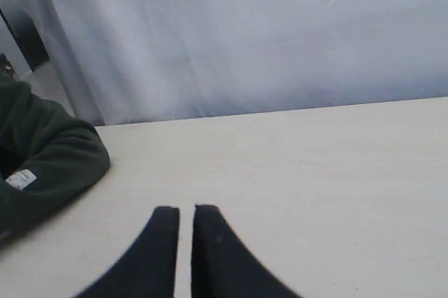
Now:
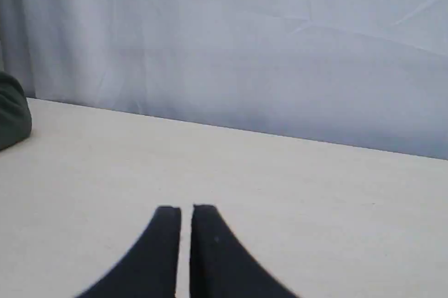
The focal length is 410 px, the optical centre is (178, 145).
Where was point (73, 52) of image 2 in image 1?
[125, 75]
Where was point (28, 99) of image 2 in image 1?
[100, 132]
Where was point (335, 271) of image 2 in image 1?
[430, 241]
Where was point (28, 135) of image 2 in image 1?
[109, 166]
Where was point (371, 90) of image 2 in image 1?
[429, 36]
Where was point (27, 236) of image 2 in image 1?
hidden
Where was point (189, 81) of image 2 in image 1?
[239, 75]
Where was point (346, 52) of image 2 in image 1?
[393, 6]
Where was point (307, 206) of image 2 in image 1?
[388, 178]
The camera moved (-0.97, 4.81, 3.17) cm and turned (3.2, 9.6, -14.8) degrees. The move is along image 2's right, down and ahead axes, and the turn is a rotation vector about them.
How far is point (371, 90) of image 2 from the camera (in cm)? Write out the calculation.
In image 1: (429, 36)
Lens distortion: small
Corrected for the turn = (429, 36) rotated by (-3.2, -9.6, 14.8) degrees = (356, 121)
Shift in y = 121 − 90 = 31 px
Pixels from centre = 121 − 145 = -24 px
Depth = (focal length × move down − pixels from centre × move ahead) / shift = (410 × 4.81 − (-24) × 3.17) / 31 = (1972.1 − (-76.08)) / 31 = 2048.18 / 31 = 66.1 cm
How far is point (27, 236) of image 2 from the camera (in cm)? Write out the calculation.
In image 1: hidden, so can't triangulate
Estimated depth ≈ 46.9 cm
